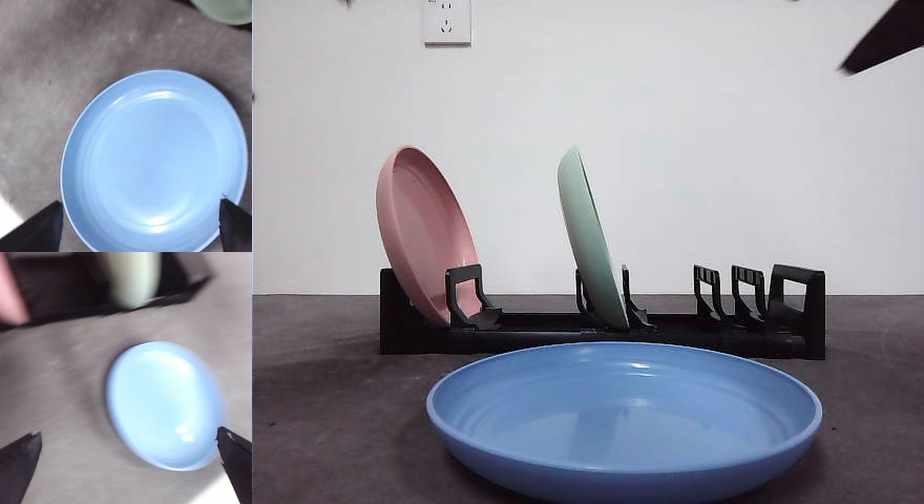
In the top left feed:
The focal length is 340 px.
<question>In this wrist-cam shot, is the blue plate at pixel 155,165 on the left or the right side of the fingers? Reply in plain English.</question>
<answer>Measured against the claw, the blue plate at pixel 155,165 lies right.</answer>
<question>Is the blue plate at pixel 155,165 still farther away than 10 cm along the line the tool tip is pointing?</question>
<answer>yes</answer>
